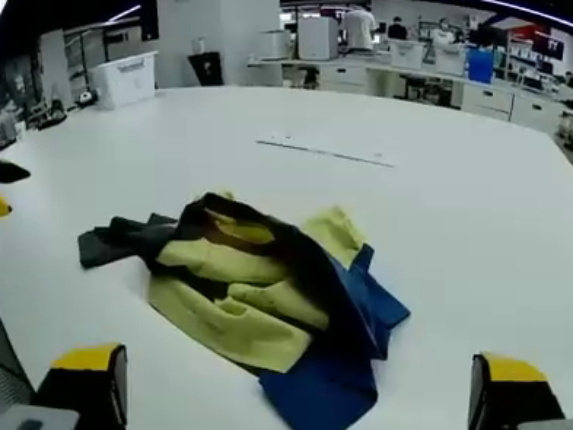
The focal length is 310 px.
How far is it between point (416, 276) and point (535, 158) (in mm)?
585

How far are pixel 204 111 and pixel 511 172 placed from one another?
0.867 meters

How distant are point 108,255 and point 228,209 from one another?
0.552 feet

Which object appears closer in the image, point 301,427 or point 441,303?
point 301,427

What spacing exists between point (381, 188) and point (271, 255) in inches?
9.70

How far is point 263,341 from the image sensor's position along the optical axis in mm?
220

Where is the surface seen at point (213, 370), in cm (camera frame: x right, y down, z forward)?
(-5.7, 12.1, 21.3)

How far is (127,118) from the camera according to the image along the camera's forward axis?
3.217 ft

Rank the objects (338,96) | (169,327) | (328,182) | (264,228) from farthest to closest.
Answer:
(338,96), (328,182), (264,228), (169,327)

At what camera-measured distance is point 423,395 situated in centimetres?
18.2

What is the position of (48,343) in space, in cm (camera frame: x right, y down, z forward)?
(-23.5, 12.7, 21.7)

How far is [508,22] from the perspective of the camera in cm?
388.0

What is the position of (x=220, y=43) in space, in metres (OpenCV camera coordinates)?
(-0.633, -1.631, 2.552)

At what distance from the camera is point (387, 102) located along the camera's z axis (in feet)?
3.120

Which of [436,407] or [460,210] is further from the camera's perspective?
[460,210]

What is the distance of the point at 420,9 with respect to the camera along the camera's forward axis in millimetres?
4755

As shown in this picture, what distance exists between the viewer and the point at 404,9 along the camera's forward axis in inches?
193.49

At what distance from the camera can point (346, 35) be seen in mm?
4092

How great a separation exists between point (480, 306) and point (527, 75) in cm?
548.9

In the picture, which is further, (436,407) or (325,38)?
(325,38)

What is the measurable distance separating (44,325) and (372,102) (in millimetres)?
1031

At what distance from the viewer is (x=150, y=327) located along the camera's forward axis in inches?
9.74

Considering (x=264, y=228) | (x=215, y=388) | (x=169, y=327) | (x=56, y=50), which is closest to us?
(x=215, y=388)
